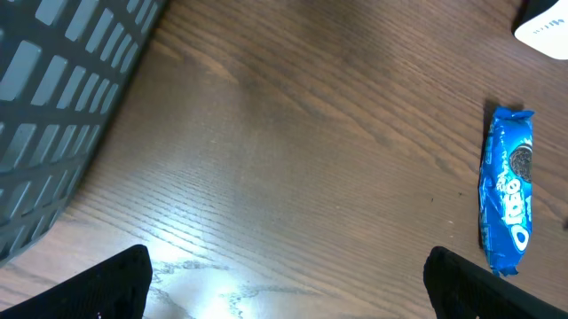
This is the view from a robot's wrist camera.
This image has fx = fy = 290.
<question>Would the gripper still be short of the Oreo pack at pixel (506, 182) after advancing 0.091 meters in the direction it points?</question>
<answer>yes</answer>
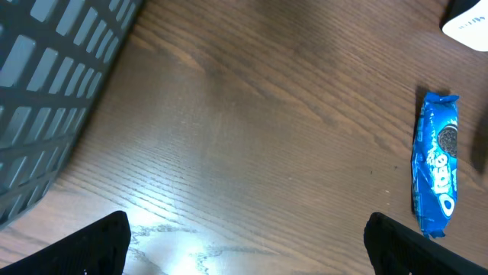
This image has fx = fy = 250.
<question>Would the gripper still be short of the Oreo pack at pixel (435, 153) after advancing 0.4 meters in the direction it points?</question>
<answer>no</answer>
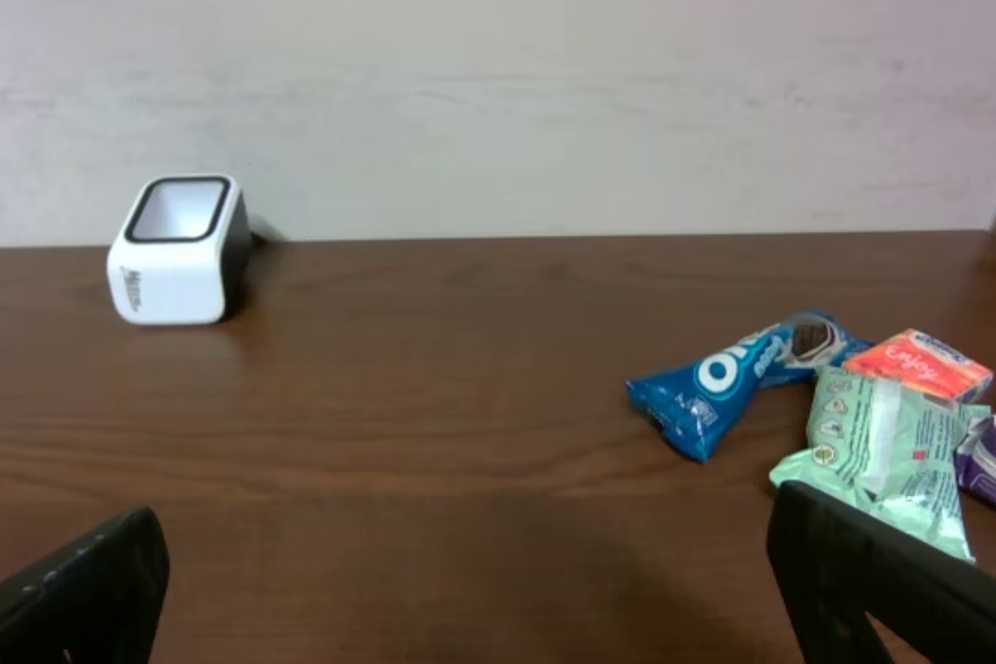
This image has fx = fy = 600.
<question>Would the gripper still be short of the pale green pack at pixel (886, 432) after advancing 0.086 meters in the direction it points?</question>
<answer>yes</answer>
